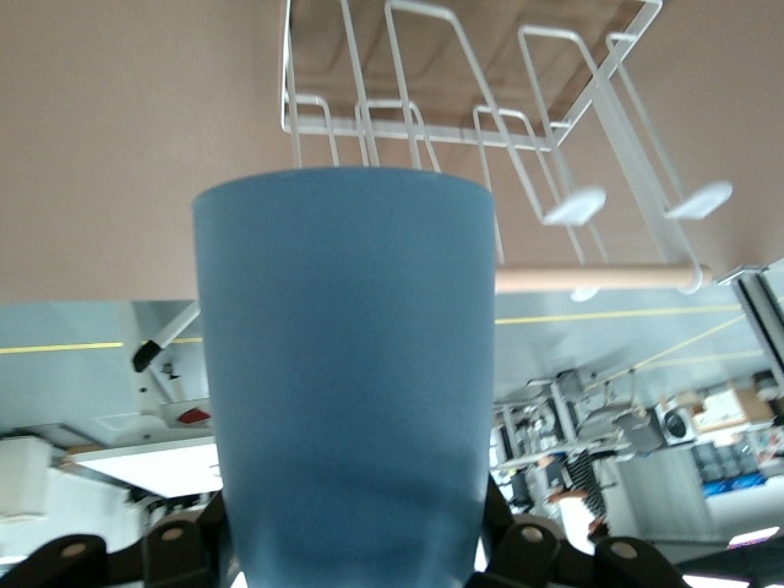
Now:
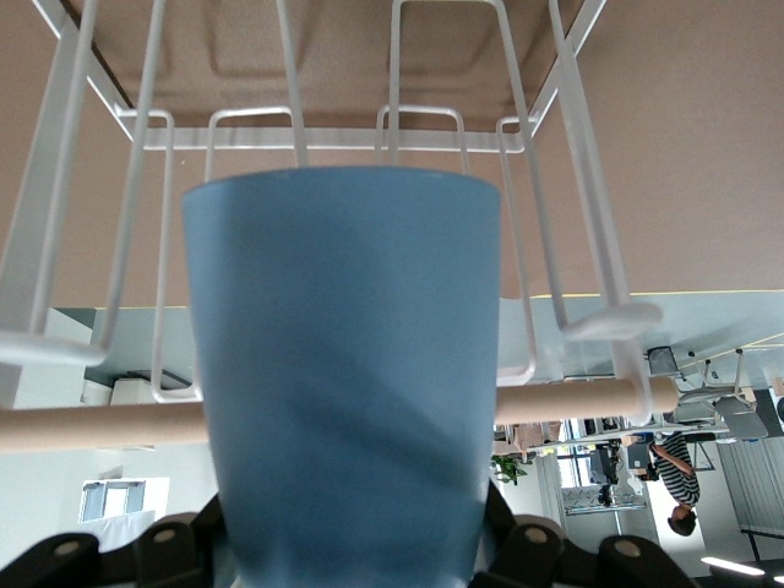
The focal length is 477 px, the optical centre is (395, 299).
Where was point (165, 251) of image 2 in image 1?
hidden
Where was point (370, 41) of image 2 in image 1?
[481, 58]
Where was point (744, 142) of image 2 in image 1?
[685, 151]
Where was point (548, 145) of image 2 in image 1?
[567, 145]
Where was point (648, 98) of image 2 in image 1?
[636, 114]
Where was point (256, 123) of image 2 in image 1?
[374, 114]
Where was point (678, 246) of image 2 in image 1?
[629, 239]
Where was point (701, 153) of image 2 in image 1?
[659, 158]
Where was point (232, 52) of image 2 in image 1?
[386, 57]
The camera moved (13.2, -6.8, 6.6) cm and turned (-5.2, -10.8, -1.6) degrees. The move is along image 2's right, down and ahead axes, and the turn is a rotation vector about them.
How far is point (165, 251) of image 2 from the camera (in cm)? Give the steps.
Same point in image 1: hidden, so can't triangulate
Depth ≈ 27.1 cm
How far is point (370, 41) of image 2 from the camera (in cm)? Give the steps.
Same point in image 1: (481, 58)
Lens distortion: small
Corrected for the turn = (481, 58) rotated by (5.2, 10.8, 1.6) degrees = (594, -11)
Parallax in x = 594 - 370 = 224 px
Pixels from centre = 594 - 395 = 199 px
Depth = (focal length × move right - pixels from centre × move ahead) / parallax = (477 × 13.2 - 199 × 6.6) / 224 = (6296.4 - 1313.4) / 224 = 4983 / 224 = 22.2 cm
